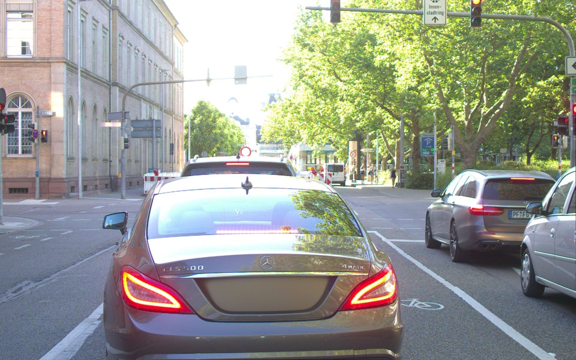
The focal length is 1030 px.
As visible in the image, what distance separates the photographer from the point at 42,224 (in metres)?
27.1

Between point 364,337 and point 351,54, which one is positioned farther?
point 351,54

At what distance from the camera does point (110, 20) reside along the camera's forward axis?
53.8 metres

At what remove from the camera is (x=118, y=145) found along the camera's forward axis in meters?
56.2

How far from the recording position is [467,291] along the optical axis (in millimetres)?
12490

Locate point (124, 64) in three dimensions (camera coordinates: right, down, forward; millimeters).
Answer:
(-8905, -6149, 56708)

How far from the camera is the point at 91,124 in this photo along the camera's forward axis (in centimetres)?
4970

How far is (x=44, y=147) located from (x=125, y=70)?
13152mm

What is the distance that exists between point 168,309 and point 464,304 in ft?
20.3

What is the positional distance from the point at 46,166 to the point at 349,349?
4004 cm

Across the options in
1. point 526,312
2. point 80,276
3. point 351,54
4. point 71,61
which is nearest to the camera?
point 526,312

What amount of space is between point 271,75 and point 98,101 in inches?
348

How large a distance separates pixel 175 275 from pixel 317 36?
2576 inches

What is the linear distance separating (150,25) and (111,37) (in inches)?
514

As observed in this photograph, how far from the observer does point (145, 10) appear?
216ft

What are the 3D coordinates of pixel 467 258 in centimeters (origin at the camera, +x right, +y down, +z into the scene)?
(285, 129, 1615)

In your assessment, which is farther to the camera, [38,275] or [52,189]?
[52,189]

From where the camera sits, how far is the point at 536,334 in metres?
9.39

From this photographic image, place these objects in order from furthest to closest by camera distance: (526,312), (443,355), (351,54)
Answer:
1. (351,54)
2. (526,312)
3. (443,355)

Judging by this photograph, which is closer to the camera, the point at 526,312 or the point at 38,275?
the point at 526,312

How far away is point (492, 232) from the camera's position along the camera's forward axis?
15304mm

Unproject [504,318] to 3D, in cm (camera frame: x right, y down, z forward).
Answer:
(221, 143, 1043)

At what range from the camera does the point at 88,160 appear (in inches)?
1756
